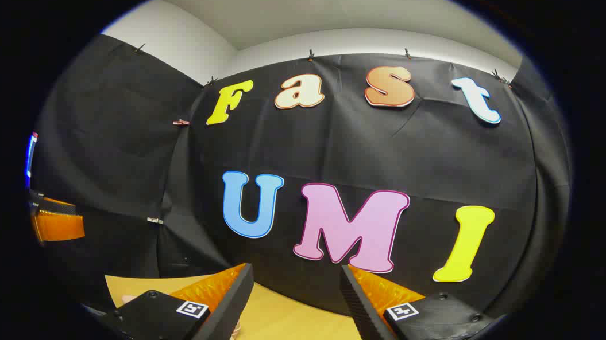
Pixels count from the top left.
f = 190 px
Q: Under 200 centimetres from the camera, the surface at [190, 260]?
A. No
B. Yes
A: B
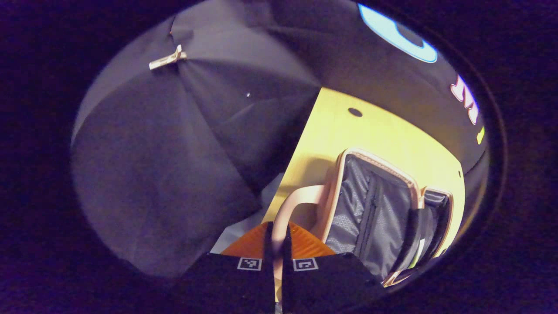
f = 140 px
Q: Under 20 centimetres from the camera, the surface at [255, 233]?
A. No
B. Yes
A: B
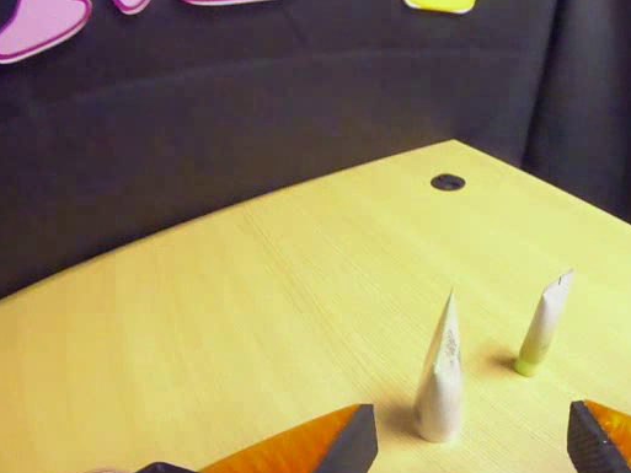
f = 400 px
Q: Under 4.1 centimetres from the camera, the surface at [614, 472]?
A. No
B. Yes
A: A
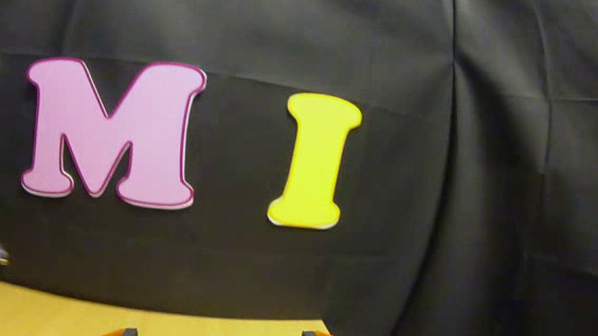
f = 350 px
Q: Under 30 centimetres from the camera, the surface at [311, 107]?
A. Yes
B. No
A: B
